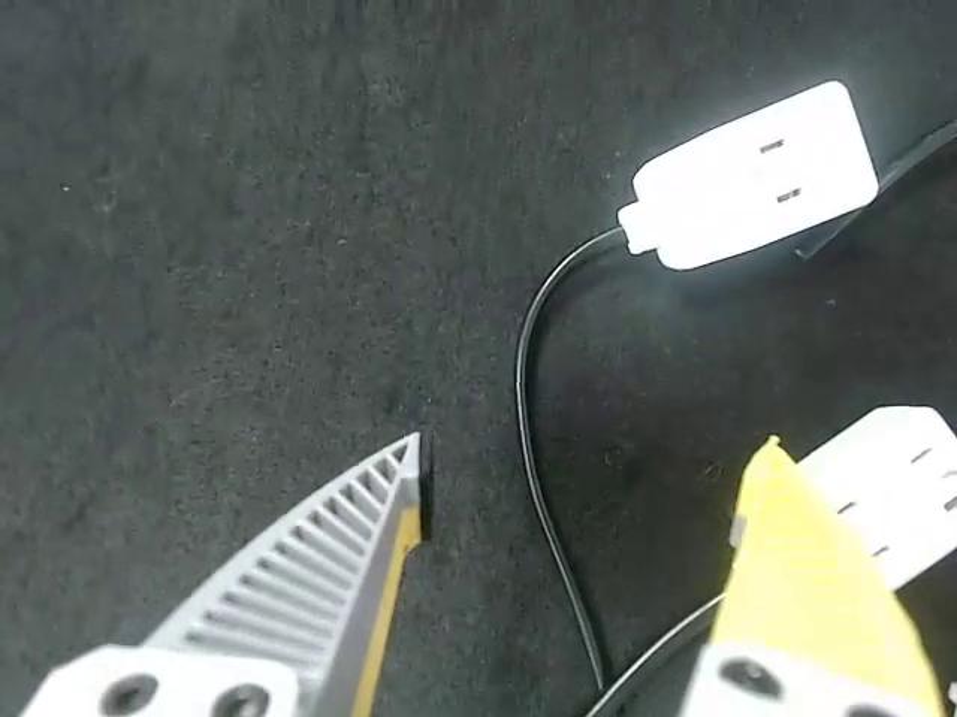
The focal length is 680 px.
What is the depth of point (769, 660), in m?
0.07
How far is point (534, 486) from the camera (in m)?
0.17
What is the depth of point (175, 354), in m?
0.17
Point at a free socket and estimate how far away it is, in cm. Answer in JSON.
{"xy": [755, 172], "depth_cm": 15.7}
